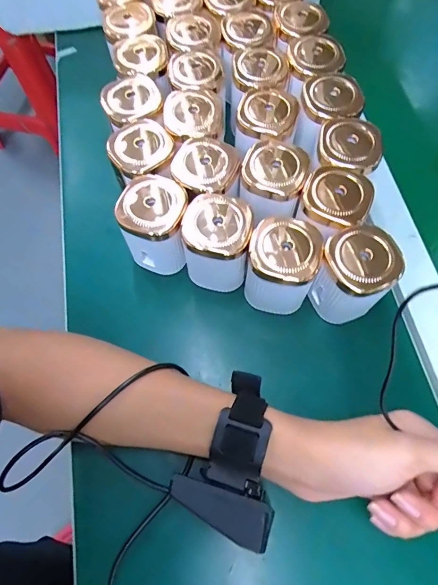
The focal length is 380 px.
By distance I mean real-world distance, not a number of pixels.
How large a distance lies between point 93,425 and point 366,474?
180 mm

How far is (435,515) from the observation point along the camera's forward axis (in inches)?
9.04

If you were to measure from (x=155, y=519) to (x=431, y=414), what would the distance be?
0.235 m

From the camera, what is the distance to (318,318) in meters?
0.344

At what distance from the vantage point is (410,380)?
1.064 ft

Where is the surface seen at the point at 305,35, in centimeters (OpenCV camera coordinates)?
(9.0, -26.6, 39.3)

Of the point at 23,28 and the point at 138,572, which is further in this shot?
the point at 23,28

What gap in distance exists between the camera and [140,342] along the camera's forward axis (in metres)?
0.407

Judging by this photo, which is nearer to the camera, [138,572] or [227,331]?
[138,572]

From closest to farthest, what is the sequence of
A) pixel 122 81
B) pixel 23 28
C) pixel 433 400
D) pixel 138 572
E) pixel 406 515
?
pixel 406 515, pixel 138 572, pixel 433 400, pixel 122 81, pixel 23 28

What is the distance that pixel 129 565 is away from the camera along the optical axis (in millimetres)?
274

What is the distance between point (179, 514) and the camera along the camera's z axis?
0.947ft

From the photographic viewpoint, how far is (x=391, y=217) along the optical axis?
1.211ft

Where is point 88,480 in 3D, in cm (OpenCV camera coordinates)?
(-10.4, 15.0, 30.3)

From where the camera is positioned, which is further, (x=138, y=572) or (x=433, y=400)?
(x=433, y=400)

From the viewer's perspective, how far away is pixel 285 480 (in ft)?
0.815

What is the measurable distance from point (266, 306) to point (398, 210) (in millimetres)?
165

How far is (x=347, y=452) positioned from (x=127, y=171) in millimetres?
274

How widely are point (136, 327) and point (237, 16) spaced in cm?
36.4

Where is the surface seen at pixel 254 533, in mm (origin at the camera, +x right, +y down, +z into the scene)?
(22, 151, 239)

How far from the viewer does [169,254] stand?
1.119ft

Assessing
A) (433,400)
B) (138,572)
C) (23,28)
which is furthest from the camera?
(23,28)

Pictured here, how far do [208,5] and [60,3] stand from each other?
343 millimetres
